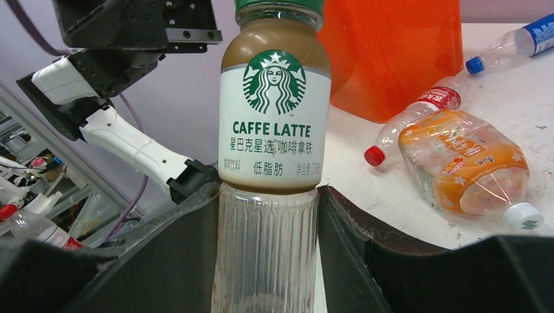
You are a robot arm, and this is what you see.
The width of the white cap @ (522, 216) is 1.2 inches.
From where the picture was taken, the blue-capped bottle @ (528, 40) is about 19.6 inches away.
